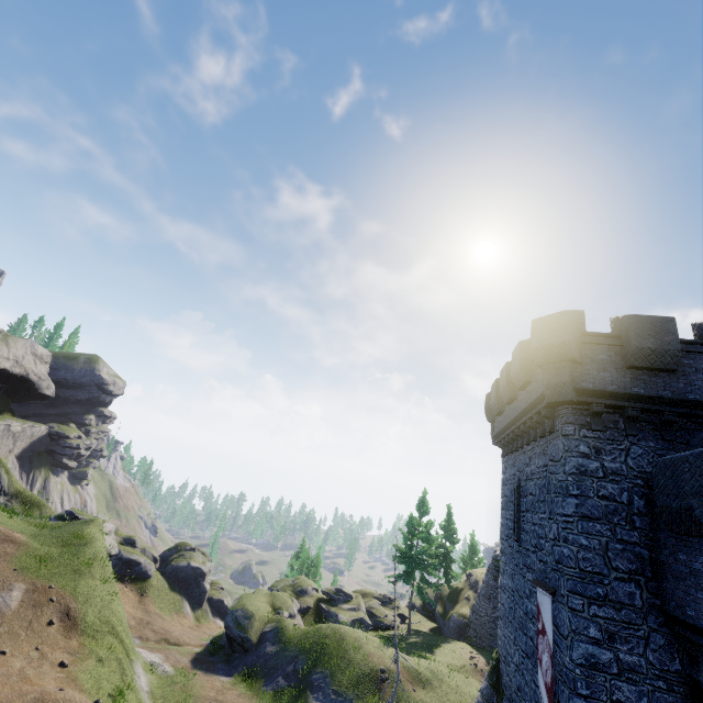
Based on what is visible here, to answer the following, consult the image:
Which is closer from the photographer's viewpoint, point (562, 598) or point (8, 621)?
point (562, 598)

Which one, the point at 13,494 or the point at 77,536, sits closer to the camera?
the point at 77,536

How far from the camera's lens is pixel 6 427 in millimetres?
52000

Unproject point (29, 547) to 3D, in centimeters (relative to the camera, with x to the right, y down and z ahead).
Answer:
(-1695, 1031, 1848)

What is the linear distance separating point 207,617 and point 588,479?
44.5 meters

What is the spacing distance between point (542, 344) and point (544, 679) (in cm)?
1069

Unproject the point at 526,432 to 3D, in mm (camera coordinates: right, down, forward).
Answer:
(7734, 3564, 15516)

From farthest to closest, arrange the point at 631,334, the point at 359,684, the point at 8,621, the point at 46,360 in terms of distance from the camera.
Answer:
1. the point at 46,360
2. the point at 359,684
3. the point at 8,621
4. the point at 631,334

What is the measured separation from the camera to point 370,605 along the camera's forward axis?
115ft

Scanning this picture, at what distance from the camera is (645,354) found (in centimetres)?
1137

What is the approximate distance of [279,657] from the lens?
22016 millimetres

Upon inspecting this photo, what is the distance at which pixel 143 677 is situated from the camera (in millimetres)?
18281

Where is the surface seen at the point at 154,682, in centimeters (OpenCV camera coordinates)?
(-1081, 1815, 1927)

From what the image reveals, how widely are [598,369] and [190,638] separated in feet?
118

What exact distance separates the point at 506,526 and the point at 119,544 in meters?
36.6

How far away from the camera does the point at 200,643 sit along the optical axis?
91.8 ft

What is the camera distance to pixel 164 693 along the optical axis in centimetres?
1872

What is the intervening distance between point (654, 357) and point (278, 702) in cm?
2406

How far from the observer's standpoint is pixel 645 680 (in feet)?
29.9

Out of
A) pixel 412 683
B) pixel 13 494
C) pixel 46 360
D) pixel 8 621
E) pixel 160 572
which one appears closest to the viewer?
pixel 8 621

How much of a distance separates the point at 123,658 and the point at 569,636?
757 inches

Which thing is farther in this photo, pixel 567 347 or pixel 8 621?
pixel 8 621

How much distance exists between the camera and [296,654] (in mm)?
21750
